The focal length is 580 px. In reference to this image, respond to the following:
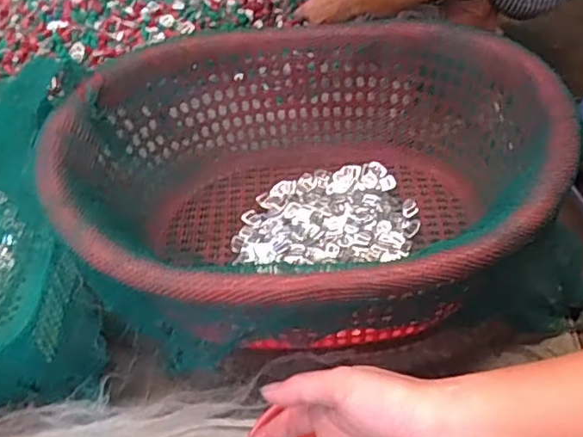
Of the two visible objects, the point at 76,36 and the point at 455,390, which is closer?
the point at 455,390

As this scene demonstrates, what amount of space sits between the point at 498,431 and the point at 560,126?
0.349m

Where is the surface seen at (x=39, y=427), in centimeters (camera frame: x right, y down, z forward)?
(-25.7, 21.5, 61.1)

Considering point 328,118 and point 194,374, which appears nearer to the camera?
point 194,374

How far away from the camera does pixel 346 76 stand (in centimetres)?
77.8

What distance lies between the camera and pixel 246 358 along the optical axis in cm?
65.5

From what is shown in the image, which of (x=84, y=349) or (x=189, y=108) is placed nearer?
(x=84, y=349)

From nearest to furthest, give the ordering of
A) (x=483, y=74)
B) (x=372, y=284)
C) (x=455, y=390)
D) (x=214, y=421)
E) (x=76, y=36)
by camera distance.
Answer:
1. (x=455, y=390)
2. (x=372, y=284)
3. (x=214, y=421)
4. (x=483, y=74)
5. (x=76, y=36)

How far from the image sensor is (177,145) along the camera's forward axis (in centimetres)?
79.3

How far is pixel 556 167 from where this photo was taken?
0.515 m

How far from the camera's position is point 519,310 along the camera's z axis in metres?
0.627

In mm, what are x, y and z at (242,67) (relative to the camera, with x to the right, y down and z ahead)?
(-62, -193, 751)

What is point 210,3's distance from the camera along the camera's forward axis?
1077 millimetres

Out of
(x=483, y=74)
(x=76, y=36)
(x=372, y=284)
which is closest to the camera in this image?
(x=372, y=284)

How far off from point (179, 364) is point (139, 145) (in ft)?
0.921

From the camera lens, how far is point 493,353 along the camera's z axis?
62.4cm

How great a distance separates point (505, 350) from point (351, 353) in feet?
0.555

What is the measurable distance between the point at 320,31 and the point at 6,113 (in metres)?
0.404

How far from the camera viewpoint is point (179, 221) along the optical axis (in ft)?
2.564

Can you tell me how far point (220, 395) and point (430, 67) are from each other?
459 millimetres

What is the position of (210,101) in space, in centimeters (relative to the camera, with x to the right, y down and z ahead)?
(-10.5, -15.3, 77.5)

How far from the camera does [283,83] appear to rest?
781 mm

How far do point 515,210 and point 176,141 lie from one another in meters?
0.462
